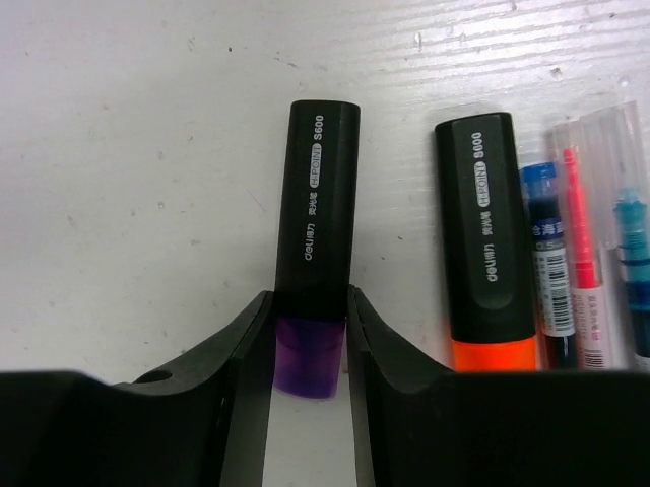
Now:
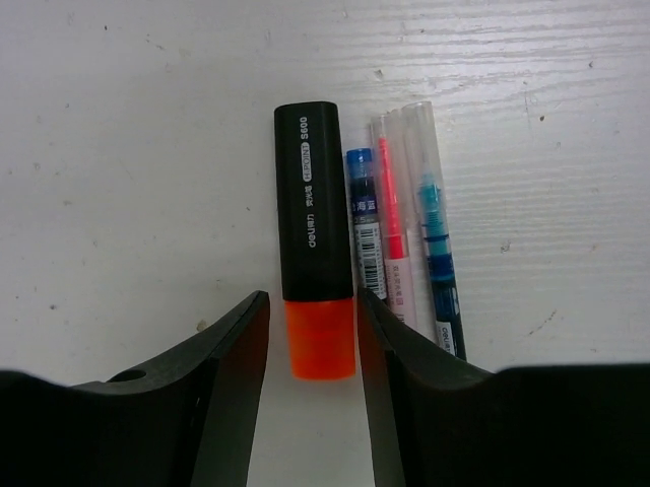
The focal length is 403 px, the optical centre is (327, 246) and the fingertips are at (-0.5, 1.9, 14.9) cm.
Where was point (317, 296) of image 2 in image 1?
[494, 336]
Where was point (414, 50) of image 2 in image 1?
[602, 40]
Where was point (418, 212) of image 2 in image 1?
[613, 231]
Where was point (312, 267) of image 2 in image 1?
[492, 303]
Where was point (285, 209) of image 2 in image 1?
[458, 240]
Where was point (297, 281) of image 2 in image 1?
[471, 320]
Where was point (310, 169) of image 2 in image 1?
[487, 193]
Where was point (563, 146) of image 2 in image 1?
out of view
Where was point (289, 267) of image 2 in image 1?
[464, 305]
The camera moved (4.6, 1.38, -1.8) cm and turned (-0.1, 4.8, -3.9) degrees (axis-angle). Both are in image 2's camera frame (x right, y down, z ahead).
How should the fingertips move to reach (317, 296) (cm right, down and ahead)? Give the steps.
Match in image 1: (494, 336)
Lens distortion: small
Corrected for the turn = (494, 336) rotated by (0.1, -4.8, 3.9) degrees = (449, 342)
Shift in x = 449 - 317 = 132 px
Pixels from centre = 449 - 327 = 122 px
Depth = (focal length * move right - pixels from centre * move ahead) / shift = (403 * 4.6 - 122 * (-1.8)) / 132 = (1853.8 - (-219.6)) / 132 = 2073.4 / 132 = 15.7 cm
Right of the camera = (x - centre x) * depth / focal length = (317 - 327) * 15.7 / 403 = -0.4 cm
Down from the camera = (y - centre y) * depth / focal length = (296 - 246) * 15.7 / 403 = 1.9 cm
Offset = (right, down, depth) - fingertips = (-0.4, 1.9, 15.7) - (-0.5, 1.9, 14.9) = (0.1, 0.0, 0.8) cm
Would closing now pinch that exact spot? yes
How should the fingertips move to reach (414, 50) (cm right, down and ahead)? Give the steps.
Match in image 1: (602, 40)
Lens distortion: small
Corrected for the turn = (602, 40) rotated by (0.1, -4.8, 3.9) degrees = (568, 67)
Shift in x = 568 - 414 = 154 px
Pixels from centre = 568 - 327 = 241 px
Depth = (focal length * move right - pixels from centre * move ahead) / shift = (403 * 4.6 - 241 * (-1.8)) / 154 = (1853.8 - (-433.8)) / 154 = 2287.6 / 154 = 14.9 cm
Right of the camera = (x - centre x) * depth / focal length = (414 - 327) * 14.9 / 403 = 3.2 cm
Down from the camera = (y - centre y) * depth / focal length = (50 - 246) * 14.9 / 403 = -7.2 cm
Offset = (right, down, depth) - fingertips = (3.2, -7.2, 14.9) - (-0.5, 1.9, 14.9) = (3.7, -9.1, 0.0) cm
Would closing now pinch that exact spot? no
